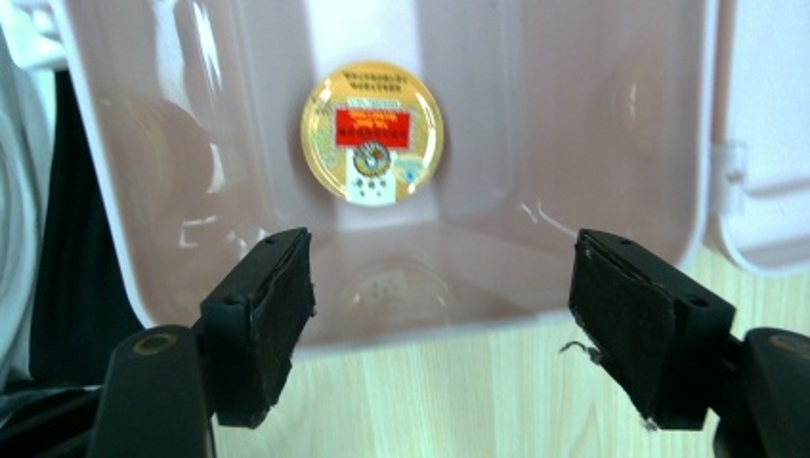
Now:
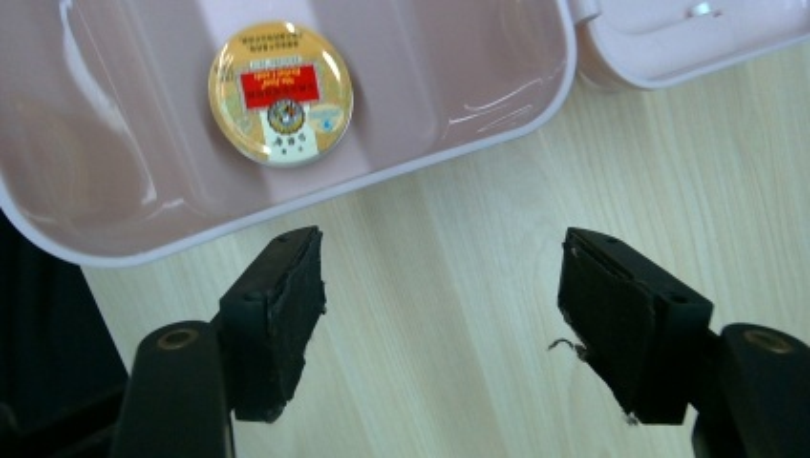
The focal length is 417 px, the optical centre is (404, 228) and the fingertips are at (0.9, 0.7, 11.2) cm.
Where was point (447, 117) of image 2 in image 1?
[522, 199]
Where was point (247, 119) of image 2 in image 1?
[333, 155]
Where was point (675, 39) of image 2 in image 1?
[799, 209]
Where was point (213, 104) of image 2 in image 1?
[303, 133]
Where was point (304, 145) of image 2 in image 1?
[383, 191]
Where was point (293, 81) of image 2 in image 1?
[387, 125]
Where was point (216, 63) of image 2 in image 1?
[315, 94]
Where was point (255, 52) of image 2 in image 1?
[355, 89]
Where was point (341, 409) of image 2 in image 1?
[357, 428]
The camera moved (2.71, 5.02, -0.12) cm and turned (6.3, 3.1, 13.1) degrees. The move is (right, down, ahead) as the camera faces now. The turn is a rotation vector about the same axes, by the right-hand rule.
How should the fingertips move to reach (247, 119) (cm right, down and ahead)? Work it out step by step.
In image 1: (333, 155)
Lens distortion: small
Without the rotation = (333, 155) rotated by (-6.3, -3.1, -13.1) degrees = (301, 221)
Disparity in y = 221 - 119 = 102 px
Pixels from centre = 221 - 228 = -7 px
Depth = (focal length × move down - pixels from centre × move ahead) / disparity = (417 × 5.02 - (-7) × (-0.12)) / 102 = (2093.34 - 0.84) / 102 = 2092.5 / 102 = 20.5 cm
Right of the camera = (x - centre x) × depth / focal length = (247 - 404) × 20.5 / 417 = -7.7 cm
Down from the camera = (y - centre y) × depth / focal length = (119 - 228) × 20.5 / 417 = -5.4 cm
Offset = (right, down, depth) - fingertips = (-7.7, -5.4, 20.5) - (0.9, 0.7, 11.2) = (-8.6, -6.1, 9.3) cm
Would closing now pinch that exact spot? no
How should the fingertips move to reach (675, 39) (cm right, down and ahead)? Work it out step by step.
In image 1: (799, 209)
Lens distortion: small
Without the rotation = (799, 209) rotated by (-6.3, -3.1, -13.1) degrees = (746, 173)
Disparity in y = 173 - 39 = 134 px
Pixels from centre = 173 - 228 = -55 px
Depth = (focal length × move down - pixels from centre × move ahead) / disparity = (417 × 5.02 - (-55) × (-0.12)) / 134 = (2093.34 - 6.6) / 134 = 2086.74 / 134 = 15.6 cm
Right of the camera = (x - centre x) × depth / focal length = (675 - 404) × 15.6 / 417 = 10.1 cm
Down from the camera = (y - centre y) × depth / focal length = (39 - 228) × 15.6 / 417 = -7.1 cm
Offset = (right, down, depth) - fingertips = (10.1, -7.1, 15.6) - (0.9, 0.7, 11.2) = (9.2, -7.8, 4.4) cm
Would closing now pinch that exact spot? no
